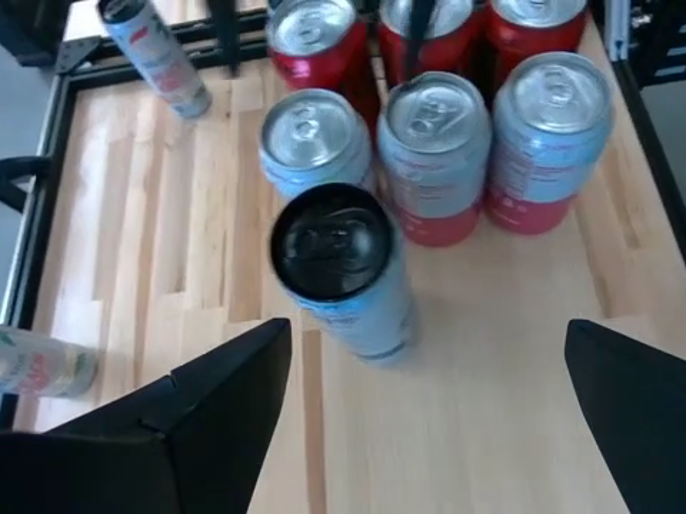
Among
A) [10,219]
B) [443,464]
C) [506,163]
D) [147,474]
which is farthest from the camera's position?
[10,219]

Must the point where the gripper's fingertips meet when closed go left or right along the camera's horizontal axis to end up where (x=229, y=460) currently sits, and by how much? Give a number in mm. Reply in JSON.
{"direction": "left", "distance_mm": 40}

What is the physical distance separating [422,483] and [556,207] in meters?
0.198

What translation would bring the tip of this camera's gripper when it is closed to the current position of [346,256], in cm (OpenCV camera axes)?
(-2.0, -2.0, 8.2)

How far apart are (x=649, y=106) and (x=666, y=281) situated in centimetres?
132.9

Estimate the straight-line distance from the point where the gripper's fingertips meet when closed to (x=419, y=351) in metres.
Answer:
0.220

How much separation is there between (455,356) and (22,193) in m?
0.609

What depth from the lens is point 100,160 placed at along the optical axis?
64.7 cm

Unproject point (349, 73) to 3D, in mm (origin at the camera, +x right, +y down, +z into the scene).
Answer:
(5, -116, 293)

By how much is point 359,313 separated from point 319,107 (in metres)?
0.132

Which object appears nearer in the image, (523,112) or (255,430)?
(255,430)

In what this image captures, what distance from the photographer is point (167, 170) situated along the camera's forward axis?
619 mm

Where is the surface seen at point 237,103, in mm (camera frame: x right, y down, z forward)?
(-139, -206, 638)

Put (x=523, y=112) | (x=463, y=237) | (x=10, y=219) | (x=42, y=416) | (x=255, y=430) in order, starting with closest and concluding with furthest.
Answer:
(x=255, y=430)
(x=523, y=112)
(x=463, y=237)
(x=42, y=416)
(x=10, y=219)

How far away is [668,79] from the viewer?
2.304ft

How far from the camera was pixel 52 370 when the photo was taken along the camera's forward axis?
1.559ft

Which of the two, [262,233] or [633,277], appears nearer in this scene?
[633,277]

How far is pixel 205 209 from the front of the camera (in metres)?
0.584

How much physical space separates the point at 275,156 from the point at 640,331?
390mm

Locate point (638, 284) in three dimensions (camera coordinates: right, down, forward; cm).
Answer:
(30.1, 2.8, 44.1)

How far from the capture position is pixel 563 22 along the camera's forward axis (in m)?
0.253

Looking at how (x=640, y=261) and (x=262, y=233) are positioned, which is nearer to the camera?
(x=640, y=261)

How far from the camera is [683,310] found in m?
0.423

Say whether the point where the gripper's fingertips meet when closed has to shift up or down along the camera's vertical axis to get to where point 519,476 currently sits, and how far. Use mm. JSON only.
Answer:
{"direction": "down", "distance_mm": 118}

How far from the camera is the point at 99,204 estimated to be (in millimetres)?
619

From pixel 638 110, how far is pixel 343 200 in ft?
1.612

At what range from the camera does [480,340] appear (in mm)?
315
